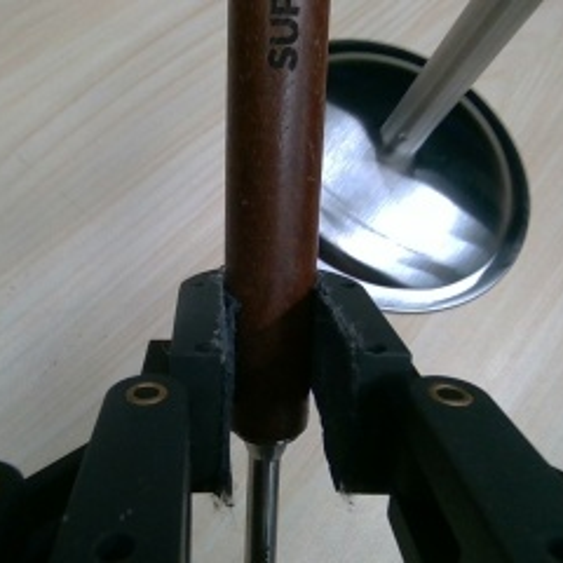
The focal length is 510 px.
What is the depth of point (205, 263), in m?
0.213
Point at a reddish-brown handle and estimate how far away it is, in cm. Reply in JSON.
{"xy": [275, 80], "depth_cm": 7.6}
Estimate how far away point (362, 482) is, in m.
0.073
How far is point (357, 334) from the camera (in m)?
0.073
